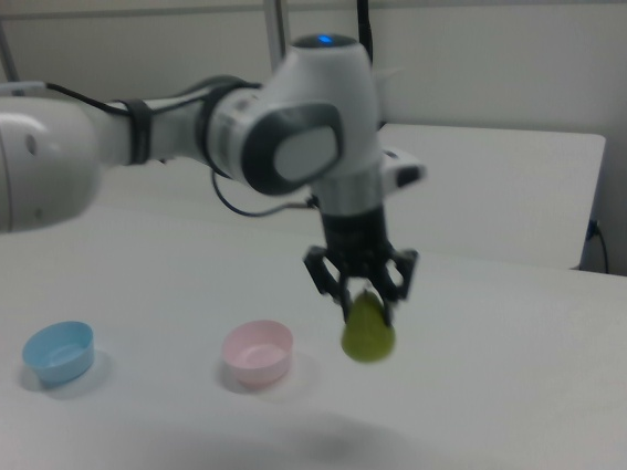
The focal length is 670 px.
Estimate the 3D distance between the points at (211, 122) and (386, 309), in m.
0.319
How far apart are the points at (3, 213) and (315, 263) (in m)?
0.404
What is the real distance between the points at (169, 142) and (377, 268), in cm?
28.2
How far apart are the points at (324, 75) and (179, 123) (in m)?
0.162
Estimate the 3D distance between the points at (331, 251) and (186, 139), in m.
0.220
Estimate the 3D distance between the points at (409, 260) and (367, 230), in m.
0.066
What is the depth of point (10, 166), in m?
0.505
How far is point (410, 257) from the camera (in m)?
0.779
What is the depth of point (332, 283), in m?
0.849
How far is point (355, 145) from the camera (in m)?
0.690
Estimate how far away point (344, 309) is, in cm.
85.1
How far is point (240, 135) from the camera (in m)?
0.633
